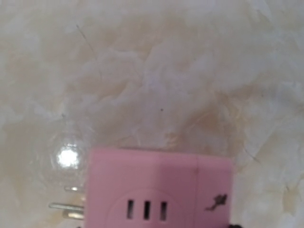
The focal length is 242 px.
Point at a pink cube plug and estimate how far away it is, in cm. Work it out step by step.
Location: (157, 190)
Opposite edges: (86, 188), (231, 188)
Size in the image = 231 - 86 = 145 px
Physical size ≈ 5.6 cm
Distance from the camera = focal length × physical size / size in the image = 242 × 5.6 / 145 = 9.3 cm
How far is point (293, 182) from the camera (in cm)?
15.4
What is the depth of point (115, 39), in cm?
16.1
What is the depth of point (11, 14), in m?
0.160
